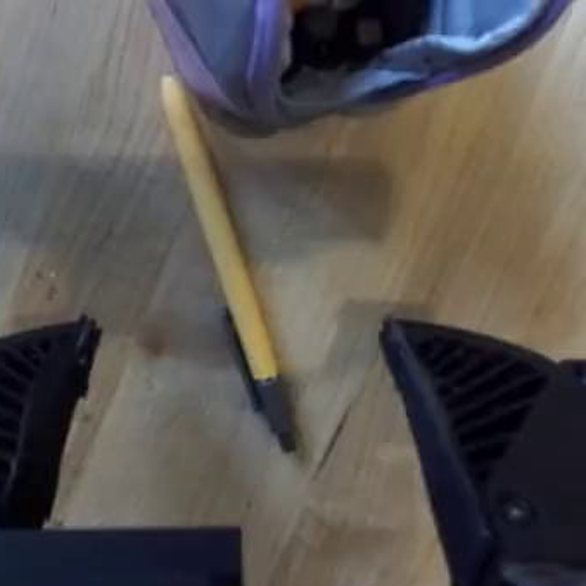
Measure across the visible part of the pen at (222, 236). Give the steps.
True span ~ 14.6 cm
Edges: (173, 77), (289, 452)
Span in the image = sqrt((289 - 173)**2 + (452 - 77)**2) = 393 px
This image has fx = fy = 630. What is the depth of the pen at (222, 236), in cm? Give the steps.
Depth = focal length * true span / span in the image = 630 * 14.6 / 393 = 23.4 cm
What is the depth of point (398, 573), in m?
0.28
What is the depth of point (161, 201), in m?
0.22
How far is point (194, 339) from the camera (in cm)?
23.8
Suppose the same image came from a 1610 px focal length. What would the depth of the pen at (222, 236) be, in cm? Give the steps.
Depth = focal length * true span / span in the image = 1610 * 14.6 / 393 = 59.8 cm
